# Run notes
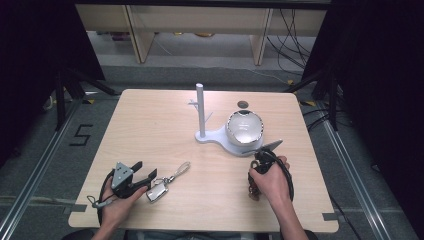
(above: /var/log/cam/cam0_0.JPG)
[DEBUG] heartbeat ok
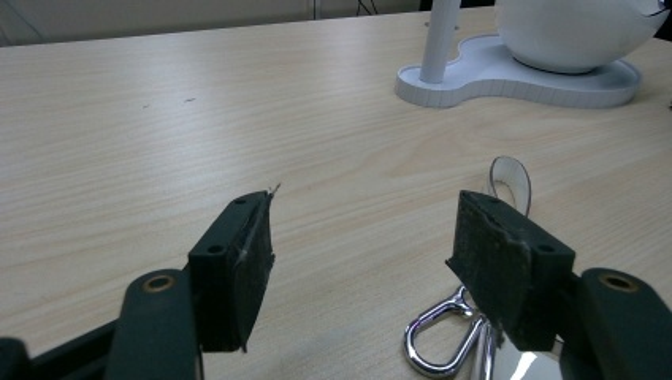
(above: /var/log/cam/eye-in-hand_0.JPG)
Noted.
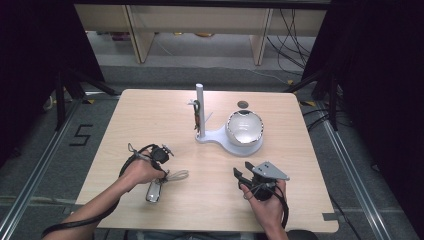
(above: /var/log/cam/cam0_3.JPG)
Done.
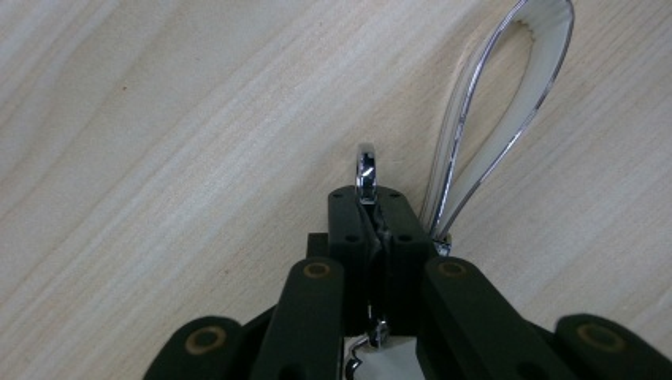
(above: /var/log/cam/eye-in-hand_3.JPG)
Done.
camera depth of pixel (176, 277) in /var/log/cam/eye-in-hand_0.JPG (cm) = 7
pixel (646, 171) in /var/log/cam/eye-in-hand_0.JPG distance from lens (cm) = 24
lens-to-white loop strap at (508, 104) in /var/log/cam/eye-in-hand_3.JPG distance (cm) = 11
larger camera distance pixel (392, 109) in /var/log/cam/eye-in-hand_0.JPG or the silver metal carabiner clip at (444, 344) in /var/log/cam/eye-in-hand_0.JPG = pixel (392, 109) in /var/log/cam/eye-in-hand_0.JPG
